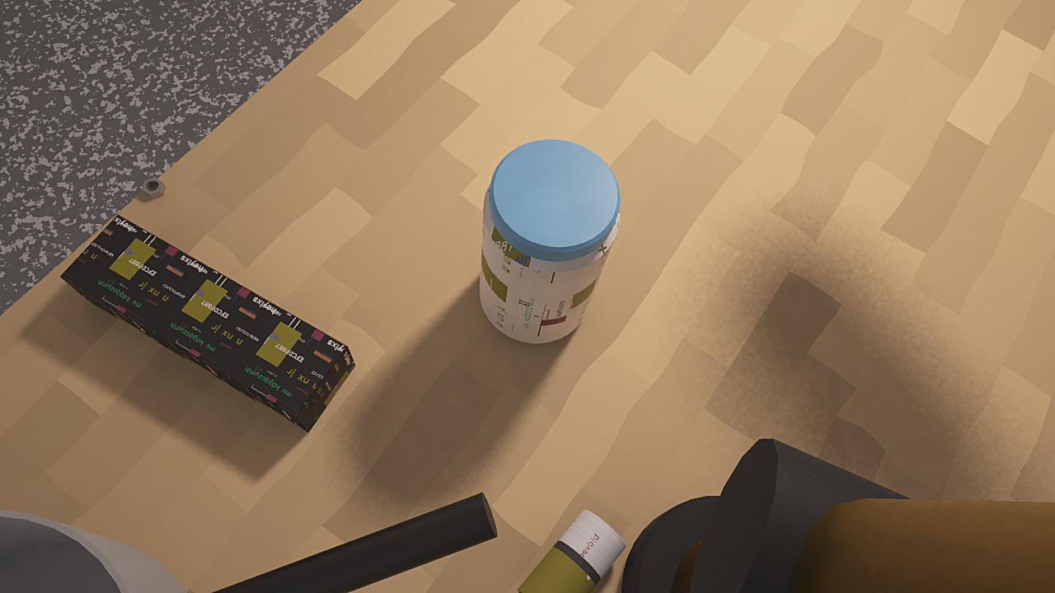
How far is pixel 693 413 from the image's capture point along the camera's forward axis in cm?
50.5

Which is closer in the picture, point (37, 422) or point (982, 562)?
point (982, 562)

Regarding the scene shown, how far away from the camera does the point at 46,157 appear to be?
1.329m

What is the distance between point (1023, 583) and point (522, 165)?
1.007ft

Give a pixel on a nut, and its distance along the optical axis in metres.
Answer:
[151, 184], 0.540 metres

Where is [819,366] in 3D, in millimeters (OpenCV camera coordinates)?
(204, 49, 526)

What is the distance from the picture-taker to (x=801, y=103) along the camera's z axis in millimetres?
618

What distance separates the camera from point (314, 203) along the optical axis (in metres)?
0.547

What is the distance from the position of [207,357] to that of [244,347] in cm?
2.2

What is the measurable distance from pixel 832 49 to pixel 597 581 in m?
0.483

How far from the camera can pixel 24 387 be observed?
18.85 inches

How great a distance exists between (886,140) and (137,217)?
0.575 metres

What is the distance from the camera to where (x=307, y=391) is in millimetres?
451

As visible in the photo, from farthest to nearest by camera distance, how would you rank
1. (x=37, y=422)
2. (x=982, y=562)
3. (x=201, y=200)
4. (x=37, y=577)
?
(x=201, y=200), (x=37, y=422), (x=37, y=577), (x=982, y=562)

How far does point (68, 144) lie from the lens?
4.407 feet

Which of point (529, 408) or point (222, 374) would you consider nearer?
point (222, 374)

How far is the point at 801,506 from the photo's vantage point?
27.3cm

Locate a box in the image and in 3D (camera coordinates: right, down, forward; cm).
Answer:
[212, 321], at (-19.4, 1.5, 46.4)

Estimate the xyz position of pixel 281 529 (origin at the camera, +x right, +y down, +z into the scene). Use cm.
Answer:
(-14.9, 14.1, 45.7)
